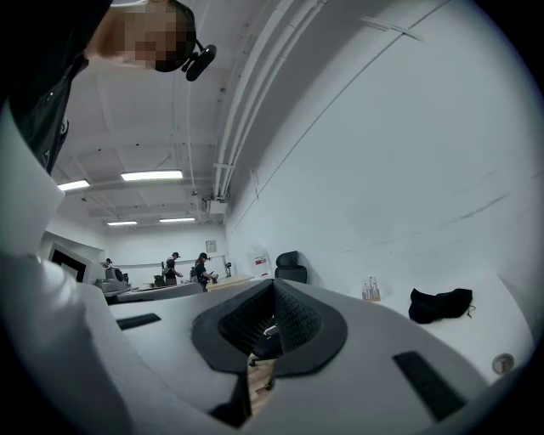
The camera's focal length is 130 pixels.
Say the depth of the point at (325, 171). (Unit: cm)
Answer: Around 97 cm.
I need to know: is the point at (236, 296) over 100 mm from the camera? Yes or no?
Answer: No.
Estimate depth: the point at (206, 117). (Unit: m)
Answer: The depth is 1.98 m.
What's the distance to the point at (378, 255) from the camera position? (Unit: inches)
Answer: It's roughly 25 in from the lens.
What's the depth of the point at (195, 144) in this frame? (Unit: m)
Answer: Looks like 2.43 m.
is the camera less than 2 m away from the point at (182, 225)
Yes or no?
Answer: No.
